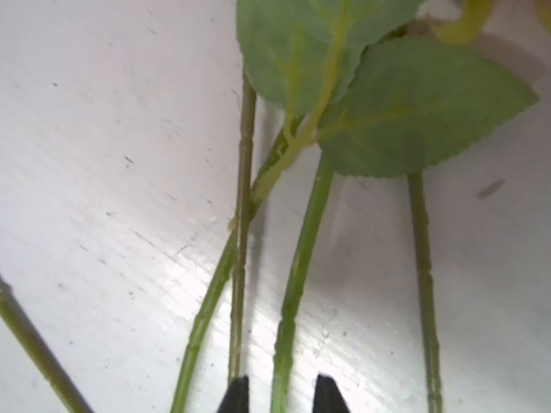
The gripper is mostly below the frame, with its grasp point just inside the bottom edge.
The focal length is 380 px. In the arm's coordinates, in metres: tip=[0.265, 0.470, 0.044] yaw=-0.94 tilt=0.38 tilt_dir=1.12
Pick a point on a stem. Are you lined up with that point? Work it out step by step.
Stem: at (323, 181)
Going straight down, the gripper lands at: (295, 331)
Error right in the image ~ 0.008 m
Error up in the image ~ 0.047 m
Image right, in the arm's axes = (cos(yaw), sin(yaw)) = (cos(-0.94), sin(-0.94)) = (0.590, -0.808)
Image up, in the arm's axes = (-sin(yaw), cos(yaw)) = (0.808, 0.590)
Move = error right * image right + error up * image up = 0.008 * (0.590, -0.808) + 0.047 * (0.808, 0.590) = (0.043, 0.021) m
New position = tip + move = (0.265, 0.470) + (0.043, 0.021) = (0.308, 0.491) m
Length of the move = sqrt(0.043**2 + 0.021**2) = 0.048 m
Lined up (within 0.02 m)? 0.048 >= 0.02, so no
